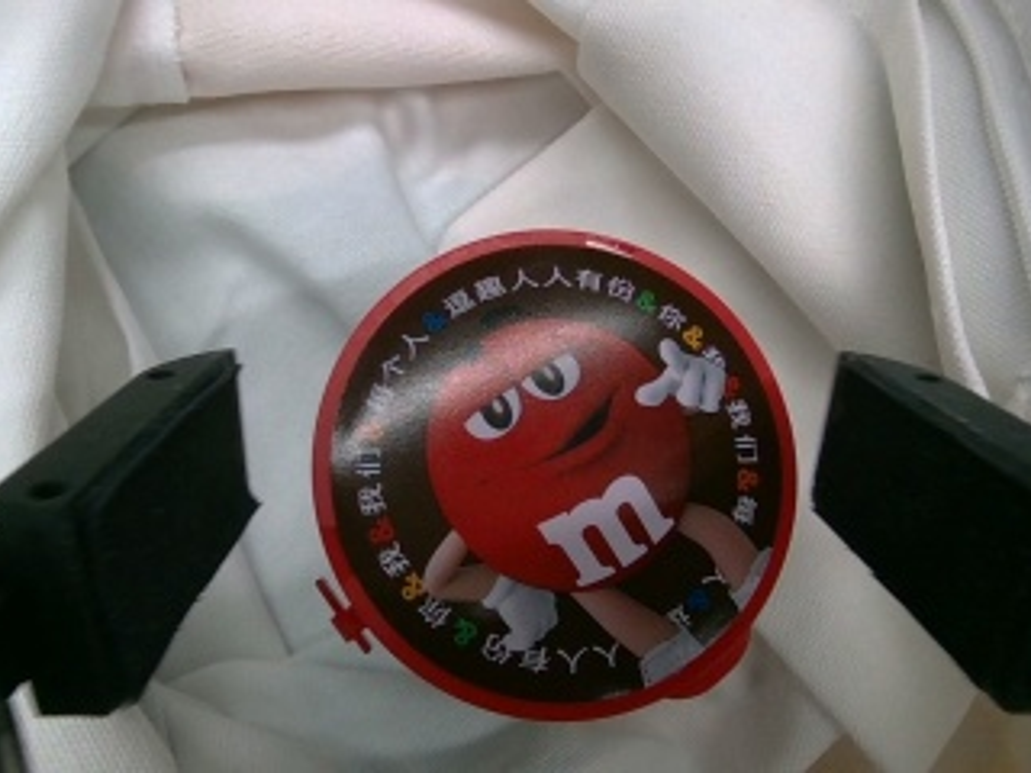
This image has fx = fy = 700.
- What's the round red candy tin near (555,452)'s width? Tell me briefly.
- 6.2 centimetres
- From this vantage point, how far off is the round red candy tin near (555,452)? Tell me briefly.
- Approximately 8.9 centimetres.
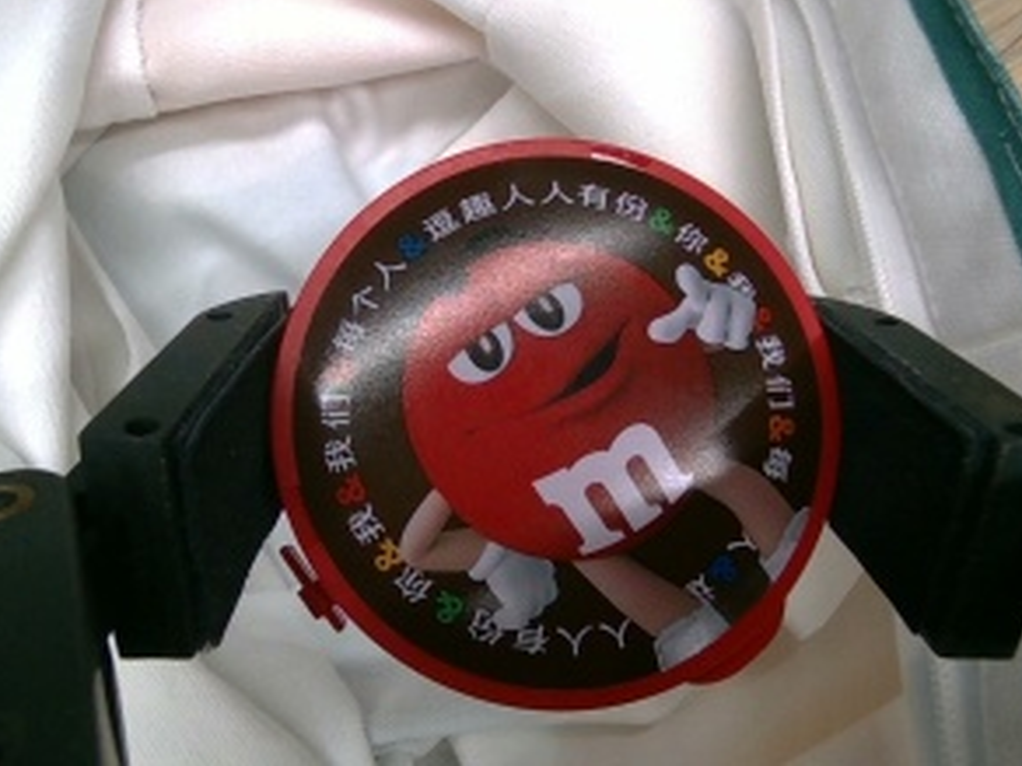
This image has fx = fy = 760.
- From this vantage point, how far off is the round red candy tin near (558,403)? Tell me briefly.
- Approximately 8.1 centimetres.
